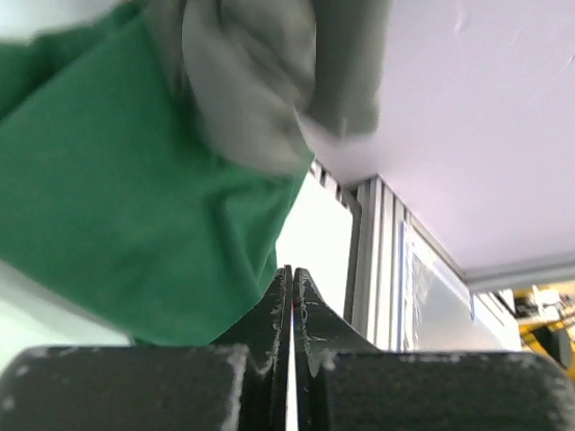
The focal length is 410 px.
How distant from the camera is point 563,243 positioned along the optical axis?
57.6cm

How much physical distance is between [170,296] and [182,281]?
0.41 inches

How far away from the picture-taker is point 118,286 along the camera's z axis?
183 mm

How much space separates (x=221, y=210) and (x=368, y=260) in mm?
244

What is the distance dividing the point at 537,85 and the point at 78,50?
383 mm

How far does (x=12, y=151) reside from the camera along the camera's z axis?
0.523ft

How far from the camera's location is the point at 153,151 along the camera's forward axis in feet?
0.69

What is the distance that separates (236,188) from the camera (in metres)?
0.27

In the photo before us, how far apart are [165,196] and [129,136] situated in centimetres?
3.4

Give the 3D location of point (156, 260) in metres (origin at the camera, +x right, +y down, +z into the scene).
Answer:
(-0.064, 0.022, 0.198)

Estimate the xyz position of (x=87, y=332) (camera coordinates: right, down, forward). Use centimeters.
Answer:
(-10.2, 6.0, 20.7)

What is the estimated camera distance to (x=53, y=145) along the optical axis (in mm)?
170

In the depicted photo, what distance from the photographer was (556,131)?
0.42 metres

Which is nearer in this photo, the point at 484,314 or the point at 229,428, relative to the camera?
the point at 229,428

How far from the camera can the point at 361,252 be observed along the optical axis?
1.475 ft

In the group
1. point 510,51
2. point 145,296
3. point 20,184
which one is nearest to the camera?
point 20,184

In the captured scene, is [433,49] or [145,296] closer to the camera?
[145,296]

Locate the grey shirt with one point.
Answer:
(263,70)
